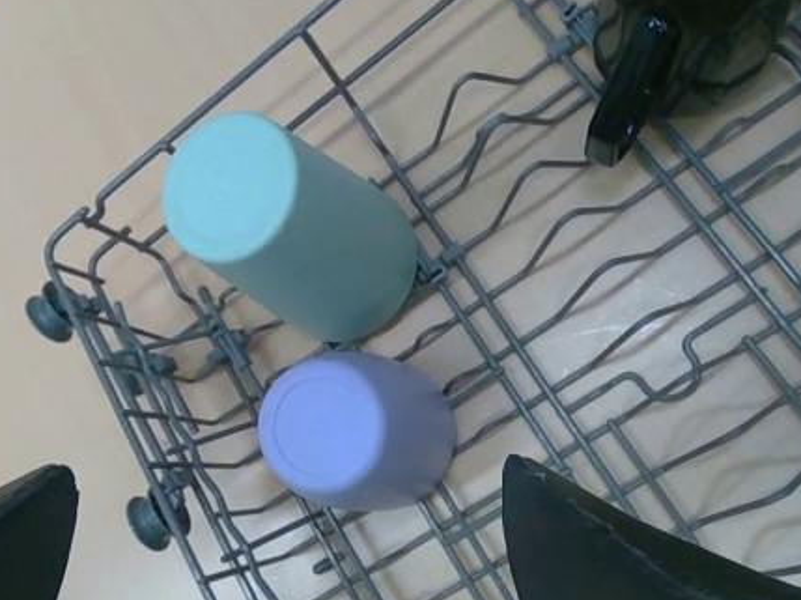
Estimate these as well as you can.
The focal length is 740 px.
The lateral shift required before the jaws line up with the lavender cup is 2.2 centimetres to the right.
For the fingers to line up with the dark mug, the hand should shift 14.5 centimetres to the right.
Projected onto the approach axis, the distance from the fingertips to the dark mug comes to 19.3 centimetres.
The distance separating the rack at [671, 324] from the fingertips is 26.9 centimetres.
